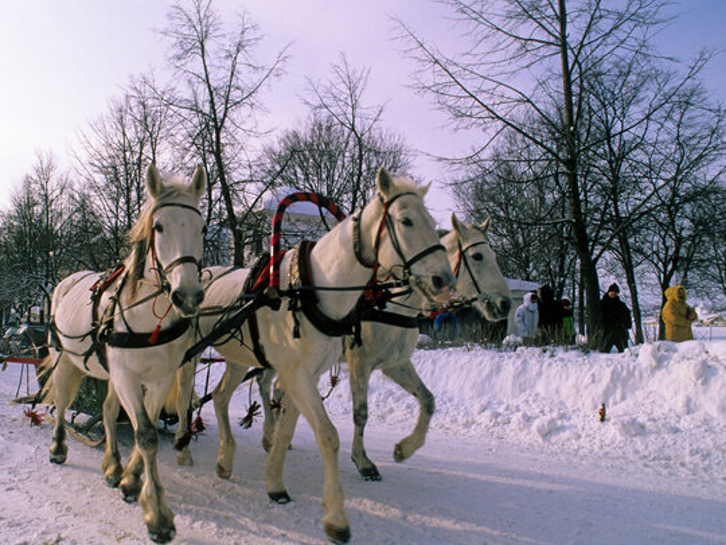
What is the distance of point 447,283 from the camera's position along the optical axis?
3415mm

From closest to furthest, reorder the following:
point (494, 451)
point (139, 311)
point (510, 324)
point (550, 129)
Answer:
point (139, 311), point (494, 451), point (550, 129), point (510, 324)

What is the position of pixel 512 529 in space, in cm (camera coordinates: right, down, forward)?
(103, 177, 387)

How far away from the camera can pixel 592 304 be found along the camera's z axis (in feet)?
38.1

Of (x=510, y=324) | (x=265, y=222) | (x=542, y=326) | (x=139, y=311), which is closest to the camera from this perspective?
(x=139, y=311)

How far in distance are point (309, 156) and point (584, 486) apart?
20543 mm

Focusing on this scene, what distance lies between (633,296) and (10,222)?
29492 millimetres

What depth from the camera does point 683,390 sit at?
682 centimetres

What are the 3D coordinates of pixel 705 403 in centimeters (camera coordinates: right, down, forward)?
(388, 149, 657)

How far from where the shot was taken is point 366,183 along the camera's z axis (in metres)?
22.2

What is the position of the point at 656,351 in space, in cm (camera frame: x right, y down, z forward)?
(380, 103, 745)

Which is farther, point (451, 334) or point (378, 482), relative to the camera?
point (451, 334)

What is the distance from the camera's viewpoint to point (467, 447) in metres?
6.38

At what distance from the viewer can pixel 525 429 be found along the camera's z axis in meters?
6.97

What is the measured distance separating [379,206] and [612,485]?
336cm

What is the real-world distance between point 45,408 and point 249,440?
3.64m

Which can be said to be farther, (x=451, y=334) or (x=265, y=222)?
(x=265, y=222)

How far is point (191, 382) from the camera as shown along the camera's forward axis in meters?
5.23

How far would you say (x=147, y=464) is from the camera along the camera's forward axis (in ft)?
11.4

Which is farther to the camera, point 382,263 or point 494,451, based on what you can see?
point 494,451

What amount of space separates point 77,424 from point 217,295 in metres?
2.65

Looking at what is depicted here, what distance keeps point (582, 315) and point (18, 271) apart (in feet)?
82.3

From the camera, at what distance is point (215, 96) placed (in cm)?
1527
